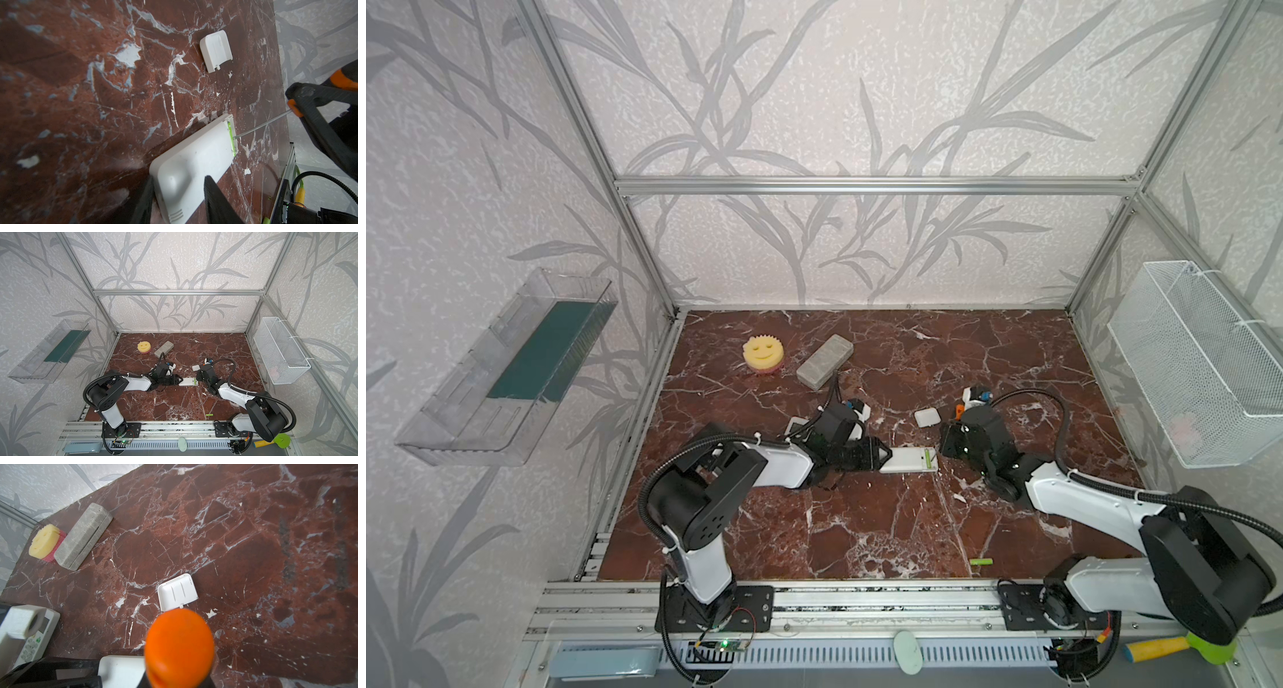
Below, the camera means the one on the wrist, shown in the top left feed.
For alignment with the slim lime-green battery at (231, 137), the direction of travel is right.
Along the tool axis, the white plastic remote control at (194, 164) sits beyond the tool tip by 1.5 centimeters.
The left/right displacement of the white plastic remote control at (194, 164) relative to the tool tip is 1.4 centimeters right.
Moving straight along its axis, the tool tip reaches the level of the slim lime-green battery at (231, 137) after 6.1 centimeters.
